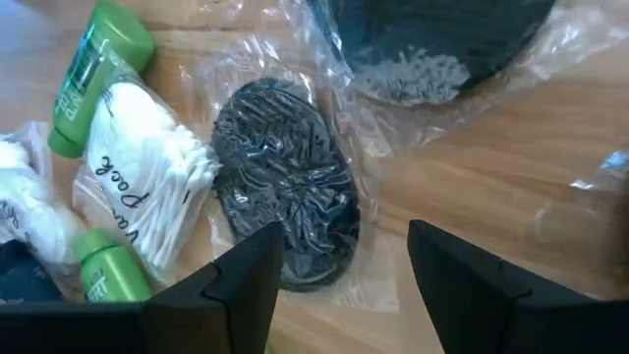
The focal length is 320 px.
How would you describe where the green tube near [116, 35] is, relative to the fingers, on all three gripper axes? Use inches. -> Should be 4.5 inches left, 2.6 inches up and 3.1 inches forward.
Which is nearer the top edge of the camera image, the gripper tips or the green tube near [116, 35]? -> The green tube near [116, 35] is nearer the top of the camera image than the gripper tips.
